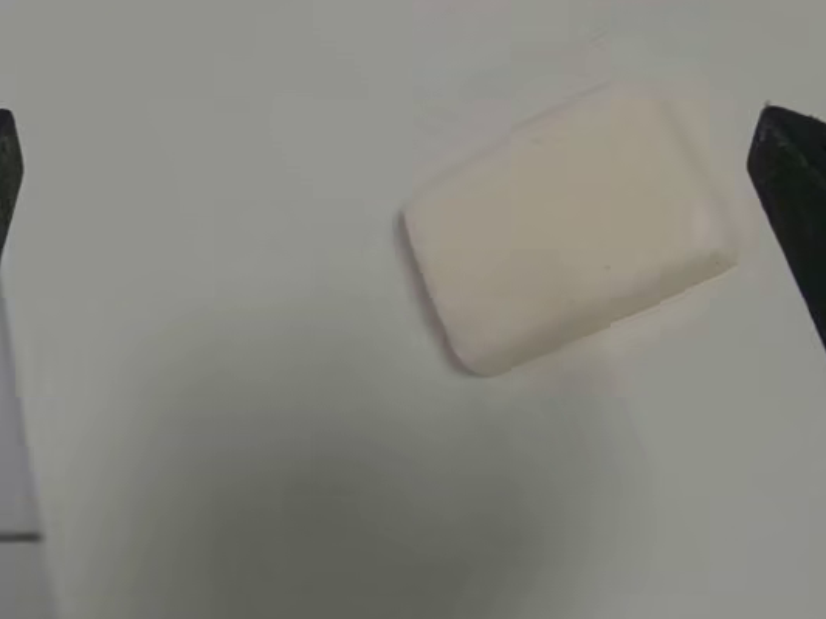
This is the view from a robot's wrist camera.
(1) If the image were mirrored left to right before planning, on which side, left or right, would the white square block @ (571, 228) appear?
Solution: left
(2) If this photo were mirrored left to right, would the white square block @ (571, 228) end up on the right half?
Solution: no
